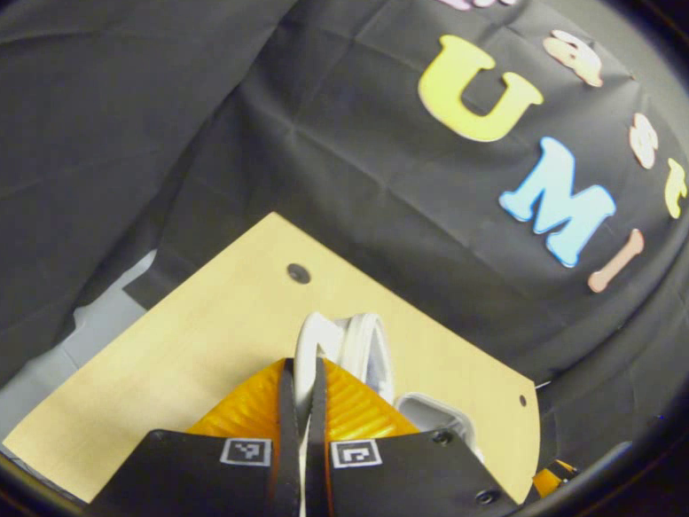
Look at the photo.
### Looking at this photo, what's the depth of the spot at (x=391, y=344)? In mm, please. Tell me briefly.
Close to 634 mm.

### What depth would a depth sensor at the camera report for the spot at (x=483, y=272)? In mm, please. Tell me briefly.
Its depth is about 890 mm.

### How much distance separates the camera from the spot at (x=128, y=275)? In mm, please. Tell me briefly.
Its depth is about 1178 mm.

